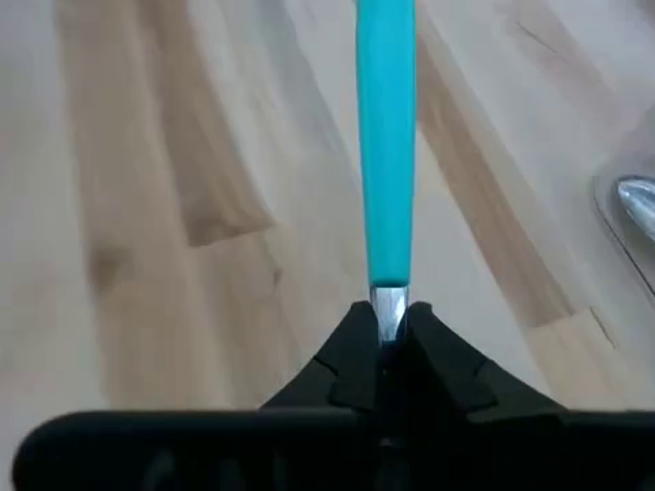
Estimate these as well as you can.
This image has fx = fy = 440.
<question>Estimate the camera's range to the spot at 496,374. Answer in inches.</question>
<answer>About 2.7in from the camera.</answer>
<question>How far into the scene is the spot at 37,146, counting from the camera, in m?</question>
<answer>0.224m or so.</answer>
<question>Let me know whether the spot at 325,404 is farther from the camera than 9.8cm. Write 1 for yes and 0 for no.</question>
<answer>0</answer>
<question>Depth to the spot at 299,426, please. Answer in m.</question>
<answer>0.035m or so.</answer>
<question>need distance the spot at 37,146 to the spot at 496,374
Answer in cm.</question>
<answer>Roughly 24.1cm in a straight line.</answer>
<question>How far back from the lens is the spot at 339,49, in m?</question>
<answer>The spot at 339,49 sits about 0.266m away.</answer>
